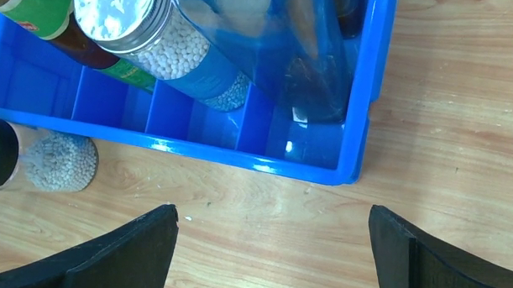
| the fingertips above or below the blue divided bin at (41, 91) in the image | below |
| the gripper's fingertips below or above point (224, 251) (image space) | above |
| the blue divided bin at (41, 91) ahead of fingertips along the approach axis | 212 mm |
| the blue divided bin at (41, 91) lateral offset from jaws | 245 mm left |
